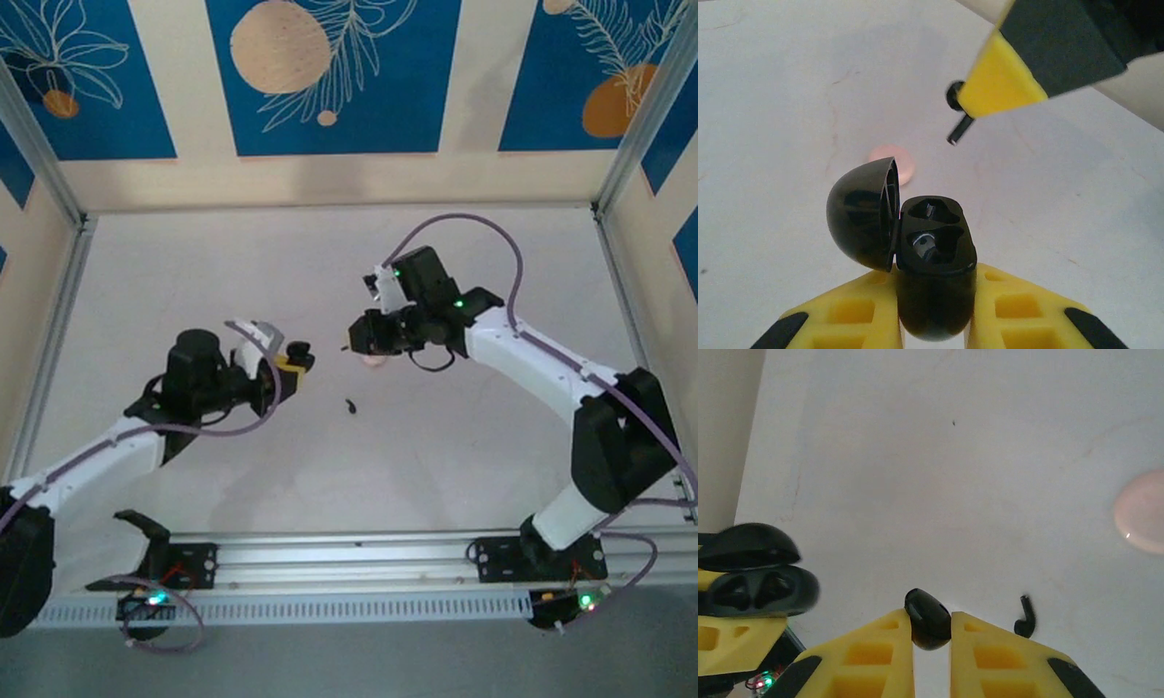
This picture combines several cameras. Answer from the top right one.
(1) Next: depth of the closed pale pink round case at x=906, y=169 minus depth of the black charging case at x=936, y=251. Report lengths in centimetres. Reply in plain English.
Solution: It's 21.2cm deeper.
(2) Measure how far the black charging case at x=936, y=251 and pixel x=1095, y=45 are from each other. Report lengths in centimetres. Reply in plain English.
Solution: roughly 10.3cm
(3) What is the Euclidean distance between pixel x=911, y=114 and the closed pale pink round case at x=906, y=169, in centimetres? Reply in plain English.
Solution: The distance is about 11.1cm.
(4) How much distance separates the camera from pixel x=1088, y=50, in centimetres? Reply in plain English.
Solution: Roughly 11.3cm from the viewpoint.
